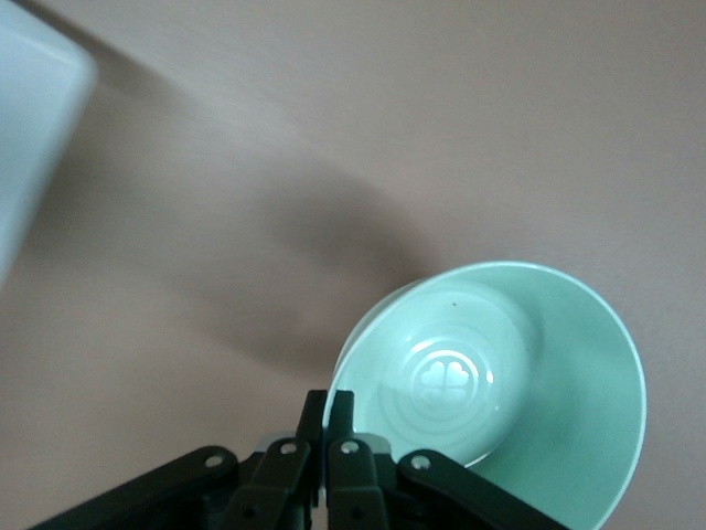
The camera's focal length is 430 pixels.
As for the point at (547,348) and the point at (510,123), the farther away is the point at (510,123).
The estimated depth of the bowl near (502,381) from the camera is 19.4 centimetres.
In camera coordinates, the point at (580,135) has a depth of 24.1 centimetres.
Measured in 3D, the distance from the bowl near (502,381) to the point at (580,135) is 14.8 centimetres.
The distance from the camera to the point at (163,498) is 9.5 centimetres.
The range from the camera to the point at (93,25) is 21.6 centimetres.
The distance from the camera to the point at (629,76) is 23.5 centimetres.
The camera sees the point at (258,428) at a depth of 26.8 centimetres.
